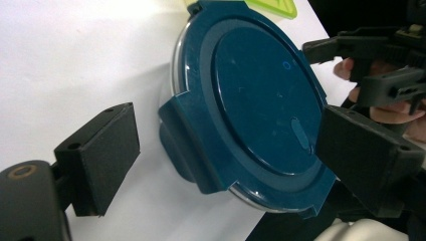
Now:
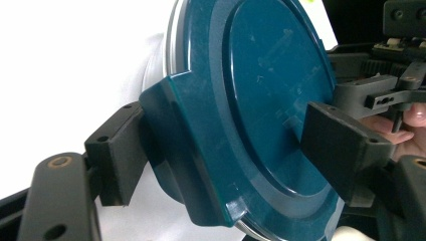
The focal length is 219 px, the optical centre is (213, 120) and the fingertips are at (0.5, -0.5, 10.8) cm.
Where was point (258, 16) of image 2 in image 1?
[238, 44]
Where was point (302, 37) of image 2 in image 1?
[280, 53]
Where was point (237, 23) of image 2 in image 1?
[220, 52]
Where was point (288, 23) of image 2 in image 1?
[266, 45]
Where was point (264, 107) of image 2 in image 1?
[250, 110]
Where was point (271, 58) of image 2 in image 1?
[251, 74]
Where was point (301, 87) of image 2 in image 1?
[282, 92]
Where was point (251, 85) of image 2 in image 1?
[235, 95]
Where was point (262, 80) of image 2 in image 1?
[244, 90]
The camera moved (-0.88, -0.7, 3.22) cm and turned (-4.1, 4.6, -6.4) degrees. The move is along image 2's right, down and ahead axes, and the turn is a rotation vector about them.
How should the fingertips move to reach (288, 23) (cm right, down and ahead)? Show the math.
Match in image 1: (266, 45)
Lens distortion: small
Without the rotation = (266, 45) rotated by (4.1, -4.6, 6.4) degrees = (258, 34)
Parallax in x = 258 - 288 = -30 px
Pixels from centre = 258 - 213 = 45 px
Depth = (focal length · move right - pixels from centre · move ahead) / parallax = (219 · (-0.88) - 45 · 3.22) / (-30) = (-192.72 - 144.9) / (-30) = -337.62 / (-30) = 11.3 cm
Right of the camera = (x - centre x) · depth / focal length = (288 - 213) · 11.3 / 219 = 3.9 cm
Down from the camera = (y - centre y) · depth / focal length = (23 - 120) · 11.3 / 219 = -5.0 cm
From the fingertips = (right, down, depth) - fingertips = (3.9, -5.0, 11.3) - (0.5, -0.5, 10.8) = (3.4, -4.5, 0.5) cm
Between the fingers? no
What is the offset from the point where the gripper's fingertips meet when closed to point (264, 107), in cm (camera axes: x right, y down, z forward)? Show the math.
Match in image 1: (250, 110)
Lens distortion: small
Without the rotation = (250, 110) rotated by (4.1, -4.6, 6.4) degrees = (234, 98)
Parallax in x = 234 - 264 = -30 px
Pixels from centre = 234 - 213 = 21 px
Depth = (focal length · move right - pixels from centre · move ahead) / parallax = (219 · (-0.88) - 21 · 3.22) / (-30) = (-192.72 - 67.62) / (-30) = -260.34 / (-30) = 8.7 cm
Right of the camera = (x - centre x) · depth / focal length = (264 - 213) · 8.7 / 219 = 2.0 cm
Down from the camera = (y - centre y) · depth / focal length = (107 - 120) · 8.7 / 219 = -0.5 cm
From the fingertips = (right, down, depth) - fingertips = (2.0, -0.5, 8.7) - (0.5, -0.5, 10.8) = (1.5, 0.0, -2.1) cm
Between the fingers? yes
